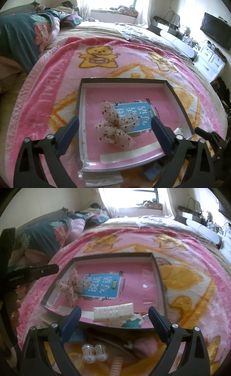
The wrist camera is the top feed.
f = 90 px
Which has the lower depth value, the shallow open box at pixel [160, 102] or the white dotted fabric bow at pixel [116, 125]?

the white dotted fabric bow

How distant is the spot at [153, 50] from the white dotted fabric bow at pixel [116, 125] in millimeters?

approx. 618mm

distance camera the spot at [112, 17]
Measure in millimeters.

approx. 1946mm

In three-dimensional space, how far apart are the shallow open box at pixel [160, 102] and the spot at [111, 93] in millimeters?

approx. 166mm

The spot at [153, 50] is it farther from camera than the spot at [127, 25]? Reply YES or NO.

NO

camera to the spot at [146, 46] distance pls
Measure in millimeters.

approx. 589mm

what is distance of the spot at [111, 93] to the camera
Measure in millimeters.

approx. 276mm

